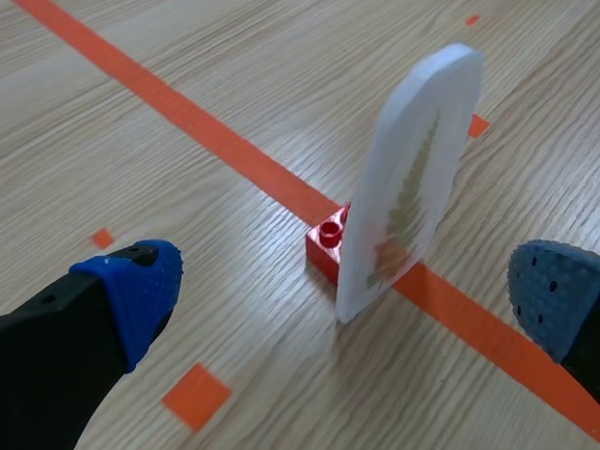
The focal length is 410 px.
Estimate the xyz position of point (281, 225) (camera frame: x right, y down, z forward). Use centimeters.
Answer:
(-0.9, 0.0, 20.2)

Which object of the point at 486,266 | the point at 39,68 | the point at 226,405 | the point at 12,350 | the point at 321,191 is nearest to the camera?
the point at 12,350

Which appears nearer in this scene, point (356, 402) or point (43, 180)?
point (356, 402)

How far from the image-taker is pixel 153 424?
15.2cm

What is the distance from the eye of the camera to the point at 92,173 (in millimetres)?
219

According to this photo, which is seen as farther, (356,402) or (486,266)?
(486,266)

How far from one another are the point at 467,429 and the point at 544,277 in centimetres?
8.9

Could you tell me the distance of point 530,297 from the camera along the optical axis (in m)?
0.100

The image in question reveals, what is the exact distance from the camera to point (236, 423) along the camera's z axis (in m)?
0.153

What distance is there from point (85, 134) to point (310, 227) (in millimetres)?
140

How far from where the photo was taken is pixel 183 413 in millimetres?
154

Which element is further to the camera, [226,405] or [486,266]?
[486,266]

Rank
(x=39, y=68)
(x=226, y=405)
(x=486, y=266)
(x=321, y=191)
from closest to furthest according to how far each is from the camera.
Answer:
1. (x=226, y=405)
2. (x=486, y=266)
3. (x=321, y=191)
4. (x=39, y=68)

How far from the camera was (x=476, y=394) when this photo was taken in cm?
16.0

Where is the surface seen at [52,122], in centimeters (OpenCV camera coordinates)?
(-14.2, -5.8, 23.9)

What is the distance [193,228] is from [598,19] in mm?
346

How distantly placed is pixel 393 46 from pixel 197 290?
8.55 inches

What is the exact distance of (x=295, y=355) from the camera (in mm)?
167

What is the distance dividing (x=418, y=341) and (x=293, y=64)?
0.193 m

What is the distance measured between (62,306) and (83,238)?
13.6 cm

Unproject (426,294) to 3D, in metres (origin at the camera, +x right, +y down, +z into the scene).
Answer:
(0.058, 0.032, 0.183)

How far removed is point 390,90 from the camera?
10.23 inches

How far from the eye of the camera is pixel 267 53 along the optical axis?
279 millimetres
